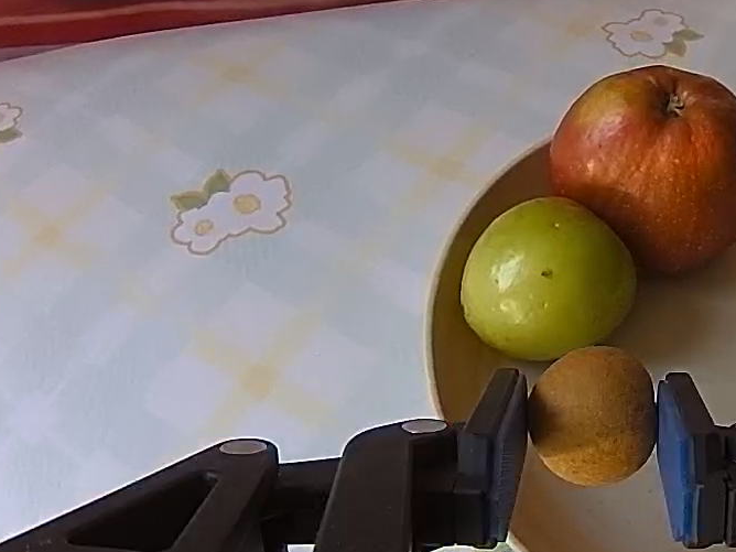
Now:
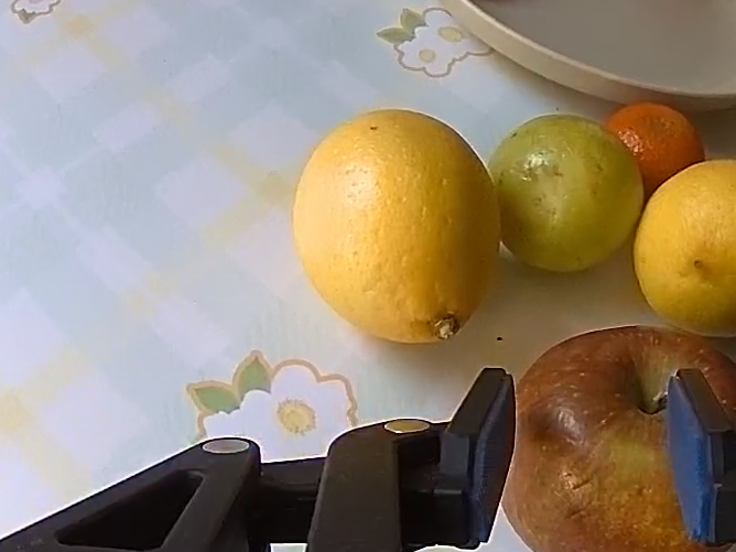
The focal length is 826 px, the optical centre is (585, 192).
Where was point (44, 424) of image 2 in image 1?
out of view
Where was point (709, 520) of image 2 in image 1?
on the gripper
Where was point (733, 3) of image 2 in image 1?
out of view
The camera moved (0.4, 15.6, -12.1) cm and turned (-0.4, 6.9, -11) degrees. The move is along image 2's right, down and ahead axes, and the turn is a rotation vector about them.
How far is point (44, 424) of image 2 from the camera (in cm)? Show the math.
In image 1: out of view, so can't triangulate
Estimated depth ≈ 17.4 cm
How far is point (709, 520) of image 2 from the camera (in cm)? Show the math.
In image 1: it moves with the camera, so can't triangulate
Estimated depth ≈ 10.9 cm
